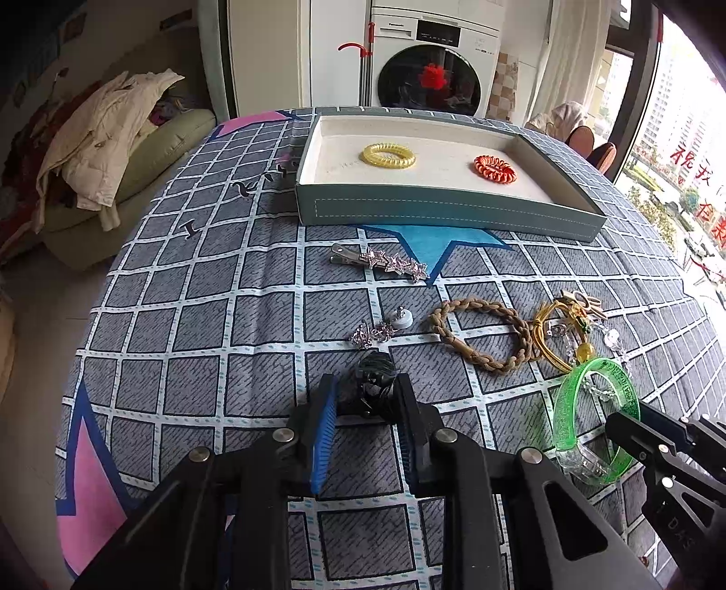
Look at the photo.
I want the one farther from the camera, the spot at (x=395, y=142) or the spot at (x=243, y=86).

spot at (x=243, y=86)

I want the one farther from the camera, the spot at (x=318, y=518) or the spot at (x=175, y=318).

spot at (x=175, y=318)

I want the one farther from the camera, the spot at (x=335, y=308) or the spot at (x=438, y=228).

spot at (x=438, y=228)

Report the depth value at the spot at (x=370, y=334). (Unit: centimetres)

14.7

Kindly provide the distance between the spot at (x=335, y=308) and the spot at (x=243, y=86). (Unit: centimetres)

109.9

Please estimate how far the spot at (x=395, y=142) lies from the spot at (x=370, y=334). (Unit: centimetres)

27.4

